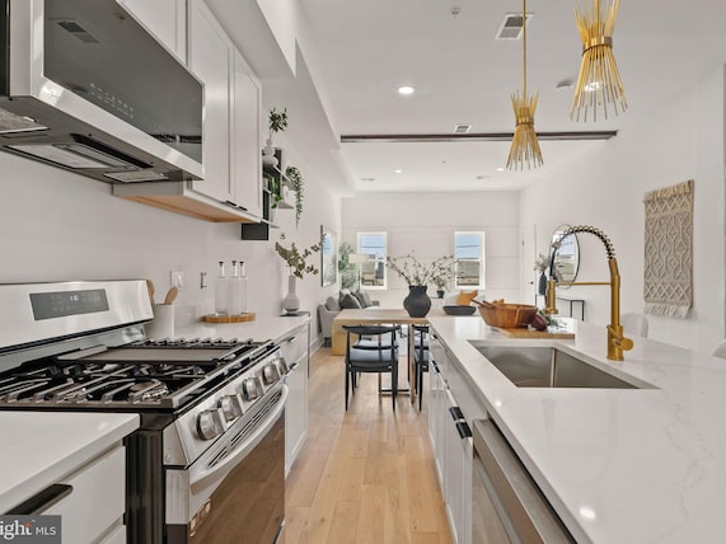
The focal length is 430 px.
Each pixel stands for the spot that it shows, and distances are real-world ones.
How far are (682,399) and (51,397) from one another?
1.37 meters

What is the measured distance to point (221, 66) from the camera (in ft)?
6.57

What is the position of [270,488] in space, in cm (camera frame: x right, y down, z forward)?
(-32, 75, 150)

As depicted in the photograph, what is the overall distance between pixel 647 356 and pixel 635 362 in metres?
0.15

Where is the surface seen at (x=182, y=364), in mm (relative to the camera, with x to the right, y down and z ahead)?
(-543, 278, 1313)

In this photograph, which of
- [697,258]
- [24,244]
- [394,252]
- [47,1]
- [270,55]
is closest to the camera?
[47,1]

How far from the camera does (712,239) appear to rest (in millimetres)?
3459

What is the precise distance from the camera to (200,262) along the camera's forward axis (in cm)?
250

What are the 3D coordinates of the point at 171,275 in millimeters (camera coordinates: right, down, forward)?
(-947, 16, 2156)

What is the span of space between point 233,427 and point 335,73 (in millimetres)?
3165

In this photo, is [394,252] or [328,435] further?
[394,252]

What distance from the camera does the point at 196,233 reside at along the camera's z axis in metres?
2.45

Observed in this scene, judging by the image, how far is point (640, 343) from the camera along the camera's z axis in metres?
1.69

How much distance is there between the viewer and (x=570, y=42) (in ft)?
9.87

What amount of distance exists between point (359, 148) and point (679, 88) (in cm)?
350

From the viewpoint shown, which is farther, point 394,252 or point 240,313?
point 394,252

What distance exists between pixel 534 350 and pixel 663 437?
1.04 m

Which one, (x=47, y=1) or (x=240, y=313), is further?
(x=240, y=313)

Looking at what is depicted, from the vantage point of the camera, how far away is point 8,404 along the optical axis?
899 millimetres

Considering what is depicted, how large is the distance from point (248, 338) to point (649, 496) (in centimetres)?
162

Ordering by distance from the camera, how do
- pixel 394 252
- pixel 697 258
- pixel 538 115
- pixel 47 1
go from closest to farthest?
pixel 47 1, pixel 697 258, pixel 538 115, pixel 394 252

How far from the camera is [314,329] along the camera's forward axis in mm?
6221

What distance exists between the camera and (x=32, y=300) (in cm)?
125
